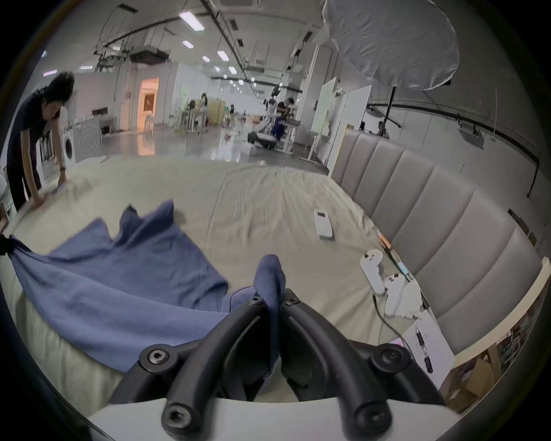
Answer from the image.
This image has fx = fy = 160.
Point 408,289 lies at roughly 295 mm from the camera.
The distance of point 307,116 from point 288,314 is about 5882 mm.
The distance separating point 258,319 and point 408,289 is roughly 423 mm.
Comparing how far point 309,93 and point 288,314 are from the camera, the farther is point 309,93.
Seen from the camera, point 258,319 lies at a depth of 75 mm.
